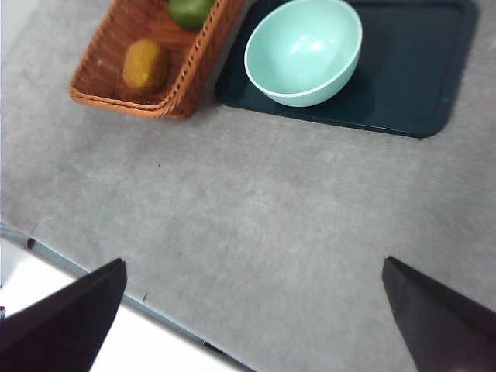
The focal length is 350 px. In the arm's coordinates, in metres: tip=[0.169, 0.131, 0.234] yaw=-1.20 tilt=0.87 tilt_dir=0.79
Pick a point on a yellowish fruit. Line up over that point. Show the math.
Yellowish fruit: at (145, 65)
Spot straight below the gripper: (361, 309)
Gap right in the image ≈ -0.218 m
Gap up in the image ≈ 0.283 m
Image right, in the arm's axes = (cos(yaw), sin(yaw)) = (cos(-1.20), sin(-1.20)) = (0.362, -0.932)
Image up, in the arm's axes = (-sin(yaw), cos(yaw)) = (0.932, 0.362)
Move = gap right · image right + gap up · image up = -0.218 · (0.362, -0.932) + 0.283 · (0.932, 0.362) = (0.185, 0.306) m
Target = tip + move = (0.169, 0.131) + (0.185, 0.306) = (0.354, 0.437) m
Distance to move = √(0.185² + 0.306²) = 0.358 m
Lined up to begin with (within 0.02 m)? 0.358 ≥ 0.02, so no
